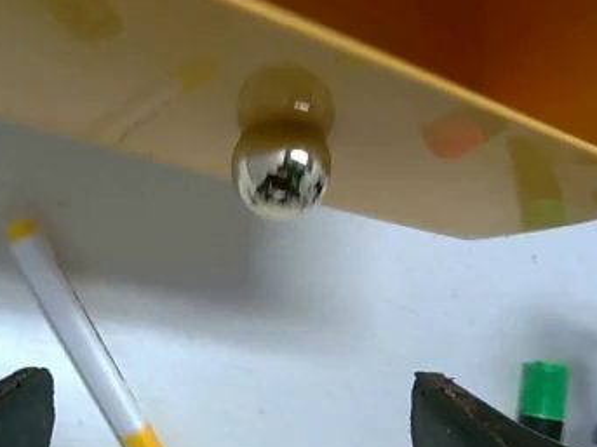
The separation between the fingertips and the yellow drawer seen at (500, 54) measures 16.6 cm.
The orange-capped highlighter seen at (54, 294) is at a depth of 26.0 cm.
For the fingers to line up with the orange-capped highlighter seen at (54, 294), the hand should shift 7.1 cm left.
